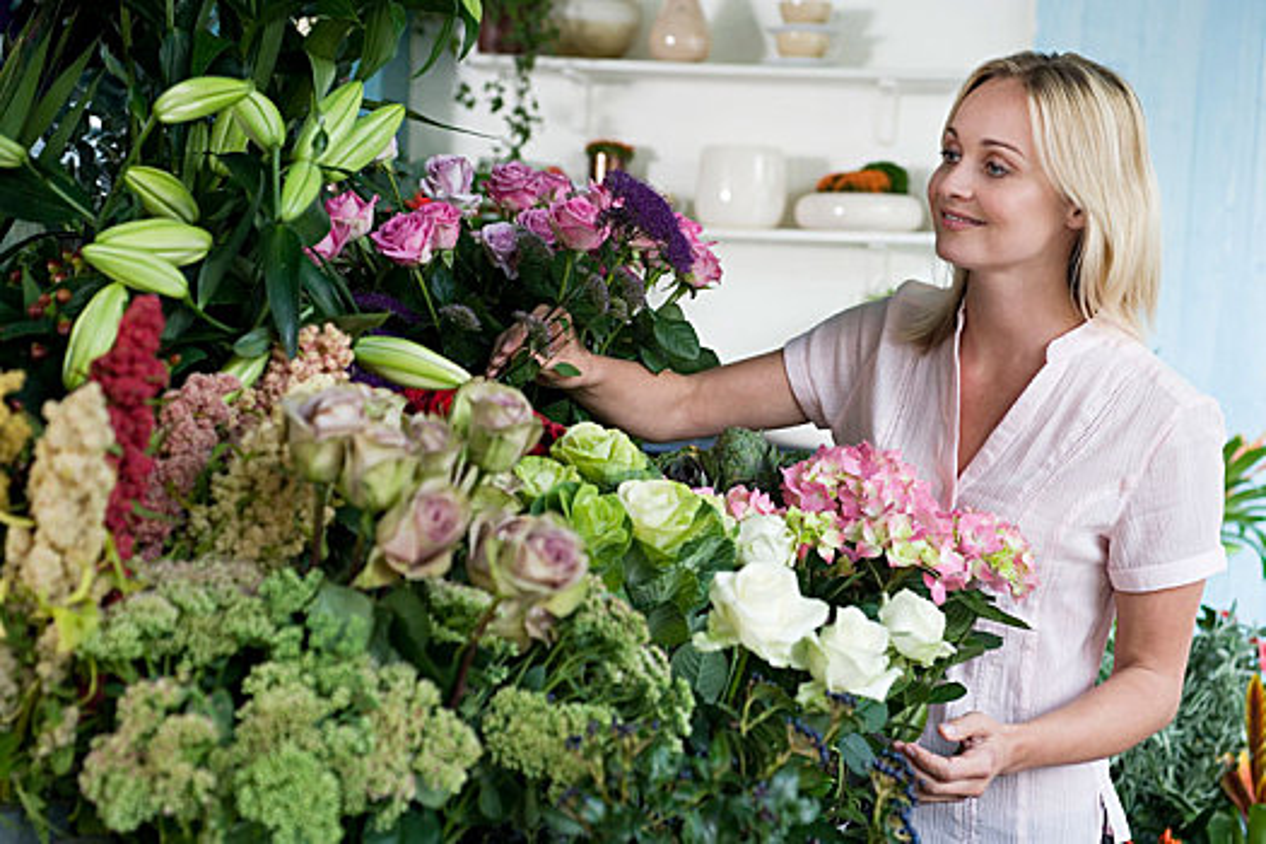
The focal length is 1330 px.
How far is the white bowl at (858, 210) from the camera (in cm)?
354.1
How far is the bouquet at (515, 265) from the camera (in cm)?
112.5
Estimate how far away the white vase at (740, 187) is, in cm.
358.8
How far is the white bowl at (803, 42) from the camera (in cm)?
355.9
